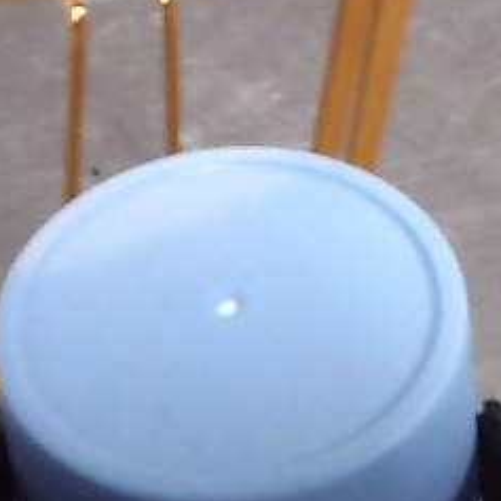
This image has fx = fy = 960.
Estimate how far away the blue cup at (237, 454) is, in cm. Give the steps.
Real size ≈ 5.2 cm
Edge pixels: (14, 467), (474, 441)
Size in the image = √((474 - 14)² + (467 - 441)²) = 461 px
Depth = focal length · real size / size in the image = 960 · 5.2 / 461 = 10.8 cm
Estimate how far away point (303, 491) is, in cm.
9.4
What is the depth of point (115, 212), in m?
0.121
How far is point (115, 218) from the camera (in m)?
0.120
